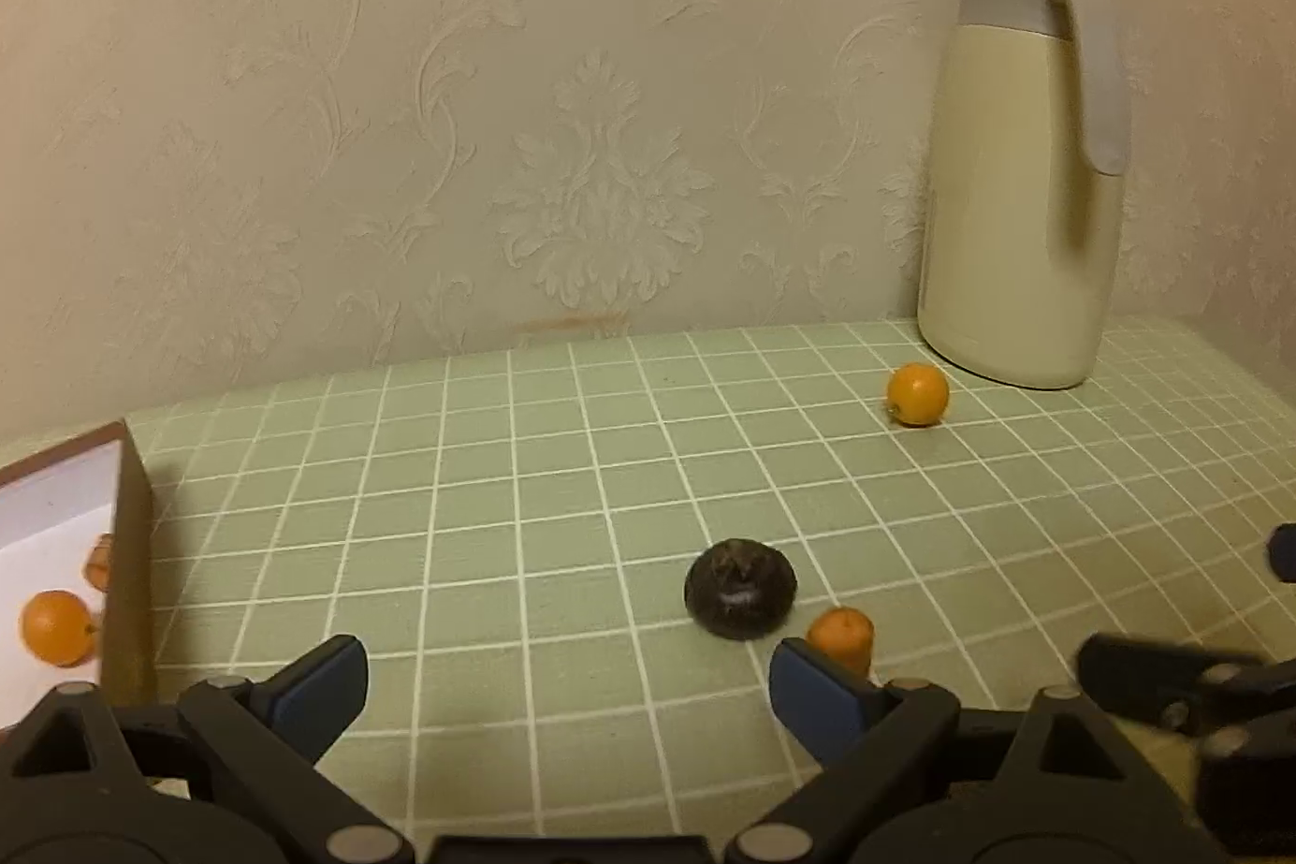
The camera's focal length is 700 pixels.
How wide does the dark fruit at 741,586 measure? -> 37 millimetres
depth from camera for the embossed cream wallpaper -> 349 millimetres
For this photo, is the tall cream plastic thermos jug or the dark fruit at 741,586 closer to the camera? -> The dark fruit
